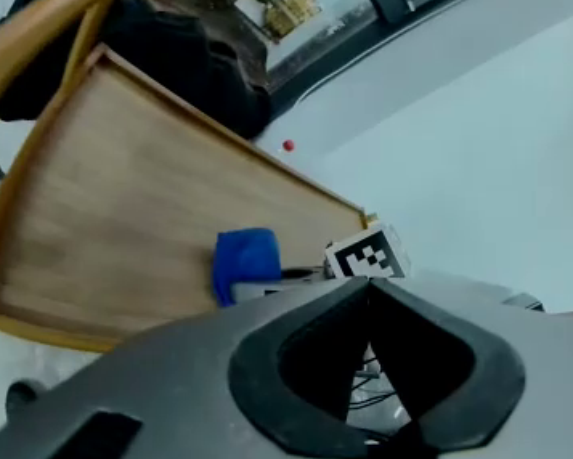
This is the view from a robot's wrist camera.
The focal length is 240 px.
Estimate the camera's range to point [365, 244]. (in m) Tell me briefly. Approximately 0.217 m.
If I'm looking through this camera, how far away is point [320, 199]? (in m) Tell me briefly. About 0.521 m from the camera.
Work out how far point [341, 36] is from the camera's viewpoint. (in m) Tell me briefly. 0.589 m or so.
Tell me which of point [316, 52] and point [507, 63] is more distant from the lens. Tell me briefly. Point [316, 52] sits farther back.
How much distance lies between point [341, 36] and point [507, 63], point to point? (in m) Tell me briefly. Roughly 0.512 m in a straight line.
